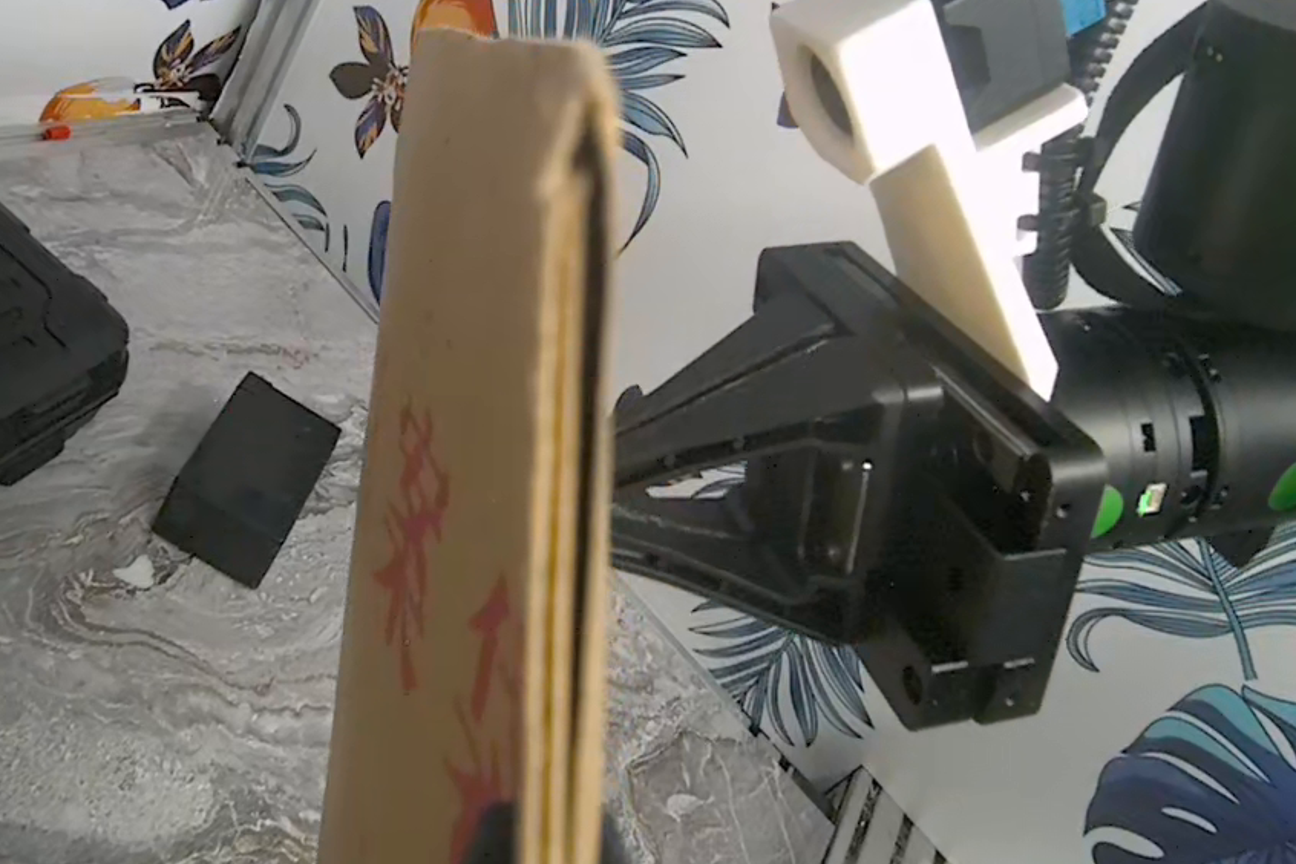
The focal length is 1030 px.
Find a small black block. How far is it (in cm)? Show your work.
Location: (264, 452)
Endpoints: (202, 557), (293, 399)
Apparent span = sqrt((293 - 202)**2 + (557 - 399)**2) = 182 px
Real span ~ 10.8 cm
Depth = focal length * real span / apparent span = 1030 * 10.8 / 182 = 61.1 cm
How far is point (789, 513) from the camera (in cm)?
23.8
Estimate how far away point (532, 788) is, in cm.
7.4
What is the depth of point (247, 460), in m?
0.608
